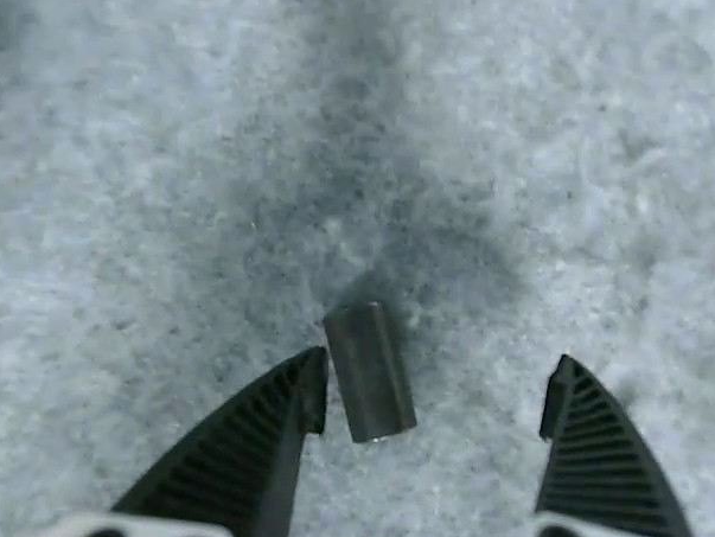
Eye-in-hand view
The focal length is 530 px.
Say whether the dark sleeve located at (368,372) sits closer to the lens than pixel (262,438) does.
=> no
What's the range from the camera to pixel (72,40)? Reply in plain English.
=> Measured from the camera, pixel (72,40) is 159 mm away.
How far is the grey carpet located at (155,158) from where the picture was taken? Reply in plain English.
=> From where the picture was taken, the grey carpet located at (155,158) is about 156 mm away.
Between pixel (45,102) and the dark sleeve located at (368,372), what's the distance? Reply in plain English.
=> The 3D distance between pixel (45,102) and the dark sleeve located at (368,372) comes to 119 mm.
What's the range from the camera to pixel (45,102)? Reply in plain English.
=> Along the camera's viewing axis, pixel (45,102) is 155 mm out.
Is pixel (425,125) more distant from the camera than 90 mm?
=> yes
